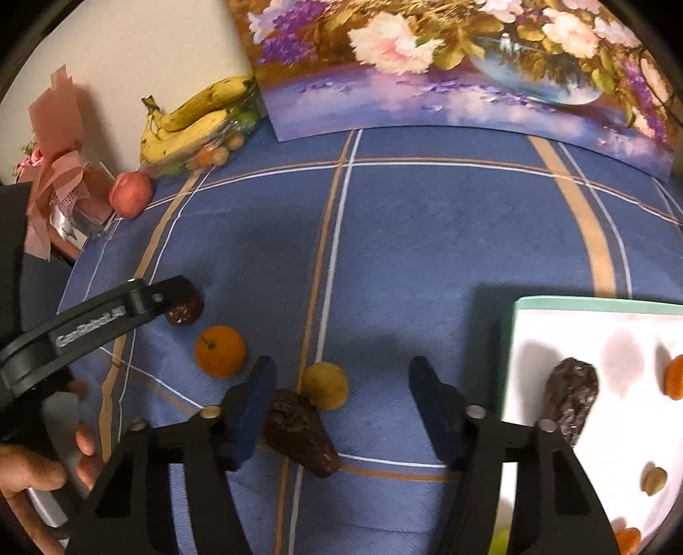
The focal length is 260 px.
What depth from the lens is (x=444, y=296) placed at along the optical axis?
0.148 metres

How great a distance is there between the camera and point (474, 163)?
0.186m

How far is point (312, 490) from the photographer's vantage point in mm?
121

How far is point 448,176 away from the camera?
0.608ft

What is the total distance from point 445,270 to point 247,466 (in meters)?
0.179

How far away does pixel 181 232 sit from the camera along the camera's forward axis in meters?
0.244

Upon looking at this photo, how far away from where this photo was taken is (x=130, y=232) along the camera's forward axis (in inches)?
11.82

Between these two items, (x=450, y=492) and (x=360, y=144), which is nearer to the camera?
(x=450, y=492)

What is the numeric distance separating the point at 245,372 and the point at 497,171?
253 mm

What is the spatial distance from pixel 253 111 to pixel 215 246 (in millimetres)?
215

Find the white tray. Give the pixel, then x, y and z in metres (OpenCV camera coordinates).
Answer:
(554, 325), at (0.130, 0.020, 0.119)

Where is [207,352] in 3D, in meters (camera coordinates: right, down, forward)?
(-0.084, 0.038, 0.147)

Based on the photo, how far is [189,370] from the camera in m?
0.172

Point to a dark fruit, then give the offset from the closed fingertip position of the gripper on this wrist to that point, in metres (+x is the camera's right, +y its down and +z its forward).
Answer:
[185,309], offset (-0.118, -0.023, 0.044)

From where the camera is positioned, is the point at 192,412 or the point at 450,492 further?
the point at 192,412

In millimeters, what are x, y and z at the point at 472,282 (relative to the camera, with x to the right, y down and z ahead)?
(81, -6, 146)

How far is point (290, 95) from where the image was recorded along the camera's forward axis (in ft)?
0.732

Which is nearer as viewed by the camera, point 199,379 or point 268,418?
point 268,418

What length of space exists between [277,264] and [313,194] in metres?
0.070
